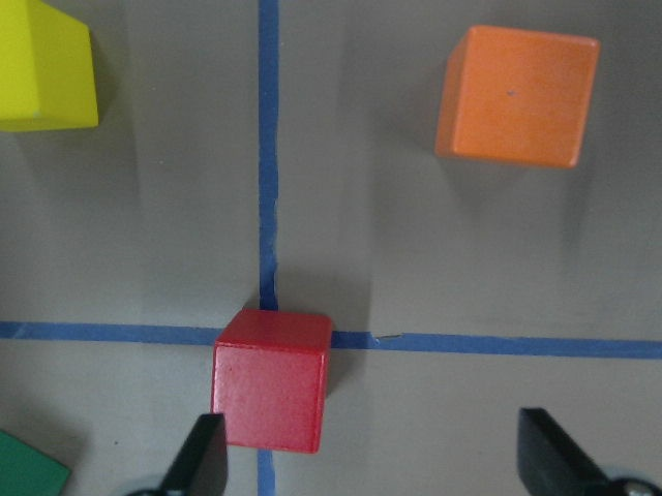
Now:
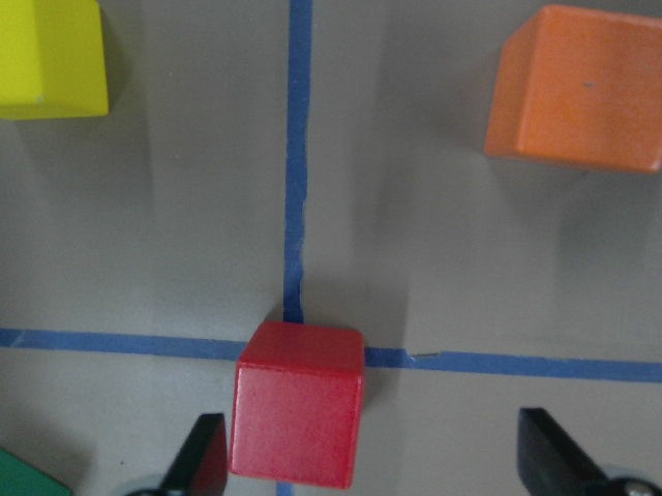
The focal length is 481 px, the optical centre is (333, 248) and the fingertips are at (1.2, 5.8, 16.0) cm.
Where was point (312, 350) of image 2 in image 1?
[284, 332]
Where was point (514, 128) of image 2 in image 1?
[451, 132]
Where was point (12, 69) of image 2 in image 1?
[13, 88]
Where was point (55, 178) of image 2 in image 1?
[50, 184]
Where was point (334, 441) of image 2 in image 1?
[302, 410]
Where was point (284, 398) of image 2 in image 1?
[257, 373]
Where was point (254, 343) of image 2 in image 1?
[232, 326]
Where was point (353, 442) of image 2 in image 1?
[319, 411]
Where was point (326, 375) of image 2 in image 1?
[294, 352]
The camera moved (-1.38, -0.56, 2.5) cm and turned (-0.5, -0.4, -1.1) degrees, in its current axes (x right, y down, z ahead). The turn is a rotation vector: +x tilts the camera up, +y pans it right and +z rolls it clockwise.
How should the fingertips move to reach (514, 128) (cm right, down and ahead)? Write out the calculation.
Match in image 1: (451, 132)
Lens distortion: small
Without the rotation = (451, 132) rotated by (0.5, 0.4, 1.1) degrees = (457, 130)
Disparity in x = 457 - 514 = -57 px
Pixels from centre = 457 - 333 = 124 px
Depth = (focal length * move right - pixels from centre * move ahead) / disparity = (481 * (-1.38) - 124 * 2.5) / (-57) = (-663.78 - 310) / (-57) = -973.78 / (-57) = 17.1 cm
Right of the camera = (x - centre x) * depth / focal length = (514 - 333) * 17.1 / 481 = 6.4 cm
Down from the camera = (y - centre y) * depth / focal length = (128 - 248) * 17.1 / 481 = -4.3 cm
From the fingertips = (right, down, depth) - fingertips = (6.4, -4.3, 17.1) - (1.2, 5.8, 16.0) = (5.2, -10.1, 1.1) cm
Would closing now pinch that exact spot? no
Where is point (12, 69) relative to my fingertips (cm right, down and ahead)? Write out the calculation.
Match in image 1: (13, 88)
Lens distortion: small
Without the rotation = (13, 88) rotated by (0.5, 0.4, 1.1) degrees = (20, 78)
Disparity in y = 78 - 69 = 9 px, too small to triangulate
Estimated depth ≈ 16.8 cm
Right of the camera = (x - centre x) * depth / focal length = (12 - 333) * 16.8 / 481 = -11.2 cm
Down from the camera = (y - centre y) * depth / focal length = (69 - 248) * 16.8 / 481 = -6.3 cm
From the fingertips = (right, down, depth) - fingertips = (-11.2, -6.3, 16.8) - (1.2, 5.8, 16.0) = (-12.4, -12.1, 0.8) cm
Would closing now pinch that exact spot? no
